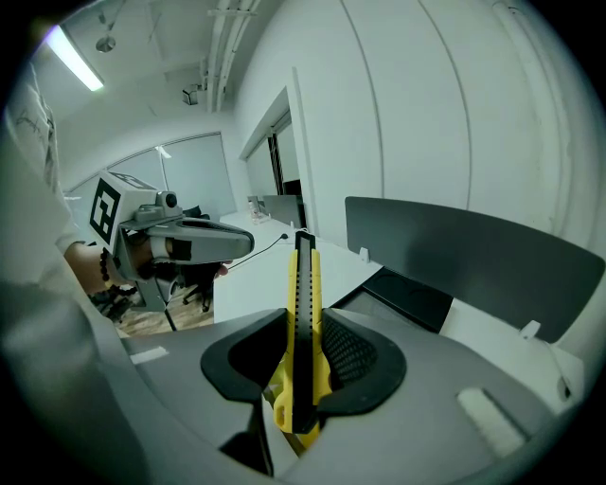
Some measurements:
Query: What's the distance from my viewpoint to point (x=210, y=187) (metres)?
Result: Point (x=210, y=187) sits about 2.340 metres away.
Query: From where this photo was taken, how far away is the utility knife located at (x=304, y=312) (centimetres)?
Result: Roughly 11.3 centimetres.
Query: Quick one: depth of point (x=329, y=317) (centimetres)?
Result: Maybe 9.8 centimetres.
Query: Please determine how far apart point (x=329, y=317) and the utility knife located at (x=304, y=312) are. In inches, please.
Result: About 0.9 inches.
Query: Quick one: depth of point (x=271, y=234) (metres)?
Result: Looks like 1.034 metres.
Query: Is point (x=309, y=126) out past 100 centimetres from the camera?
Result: no
